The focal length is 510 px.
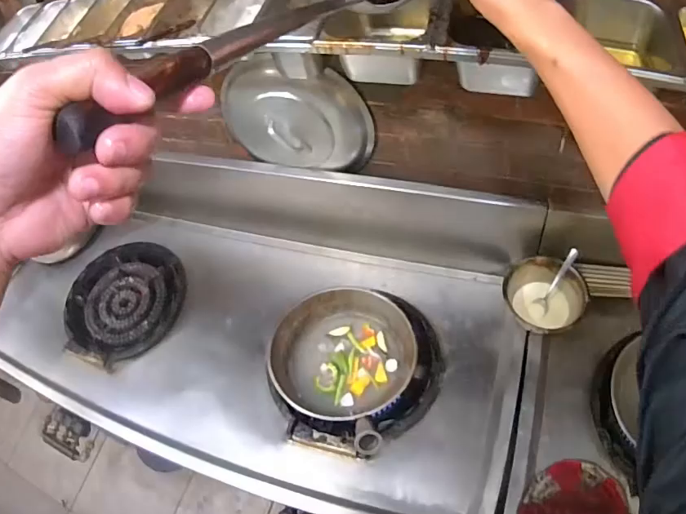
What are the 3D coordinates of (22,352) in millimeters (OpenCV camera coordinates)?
(-795, 259, 1061)

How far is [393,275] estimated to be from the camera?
1128 millimetres

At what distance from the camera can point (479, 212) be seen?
986 mm

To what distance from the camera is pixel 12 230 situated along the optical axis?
0.635 feet

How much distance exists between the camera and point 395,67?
645mm

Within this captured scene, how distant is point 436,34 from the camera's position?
0.57m

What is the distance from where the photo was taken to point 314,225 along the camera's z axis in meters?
1.17

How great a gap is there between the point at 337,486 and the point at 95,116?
806mm

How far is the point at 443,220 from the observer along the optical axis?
102.4 centimetres

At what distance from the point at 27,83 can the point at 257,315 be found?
37.07 inches

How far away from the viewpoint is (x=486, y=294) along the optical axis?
105.1cm

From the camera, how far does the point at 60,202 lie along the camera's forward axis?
21.7 centimetres

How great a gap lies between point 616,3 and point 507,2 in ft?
1.07

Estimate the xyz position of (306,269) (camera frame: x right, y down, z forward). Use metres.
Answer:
(-0.085, 0.029, 1.170)

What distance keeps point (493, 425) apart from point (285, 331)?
0.44 m

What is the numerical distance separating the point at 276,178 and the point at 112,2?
1.730 feet

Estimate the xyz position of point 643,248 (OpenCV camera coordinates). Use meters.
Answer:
(0.207, -0.001, 0.304)

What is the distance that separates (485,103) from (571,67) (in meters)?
0.54
